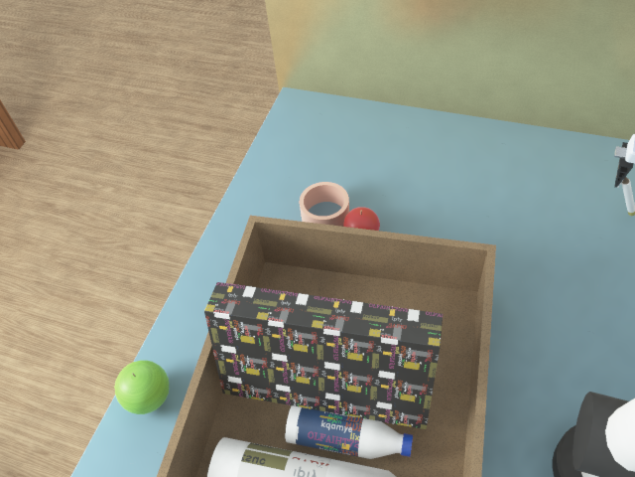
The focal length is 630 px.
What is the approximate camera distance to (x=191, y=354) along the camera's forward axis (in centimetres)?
104.6

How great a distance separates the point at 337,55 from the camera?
1.32m

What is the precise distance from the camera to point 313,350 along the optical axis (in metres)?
0.82

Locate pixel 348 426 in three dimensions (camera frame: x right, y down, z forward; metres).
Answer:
(0.044, 0.264, 0.891)

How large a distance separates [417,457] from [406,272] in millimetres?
303

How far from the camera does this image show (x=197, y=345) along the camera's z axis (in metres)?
1.06

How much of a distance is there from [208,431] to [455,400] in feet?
1.23

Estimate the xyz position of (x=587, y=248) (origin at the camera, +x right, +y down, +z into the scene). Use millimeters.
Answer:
(469, 18, 1114)

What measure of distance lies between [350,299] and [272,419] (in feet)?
0.80

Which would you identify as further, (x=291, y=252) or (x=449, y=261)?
(x=291, y=252)

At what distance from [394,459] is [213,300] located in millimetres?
353

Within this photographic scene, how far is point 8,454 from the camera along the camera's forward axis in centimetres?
189.2

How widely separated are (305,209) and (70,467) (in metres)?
1.23

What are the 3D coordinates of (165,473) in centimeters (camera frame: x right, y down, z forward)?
(-19.6, 30.2, 80.9)

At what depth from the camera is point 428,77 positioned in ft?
4.25

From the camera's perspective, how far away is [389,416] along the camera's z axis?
887mm

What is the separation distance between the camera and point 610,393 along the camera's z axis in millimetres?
955

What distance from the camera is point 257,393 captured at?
3.012 ft

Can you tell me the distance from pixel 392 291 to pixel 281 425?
11.63 inches
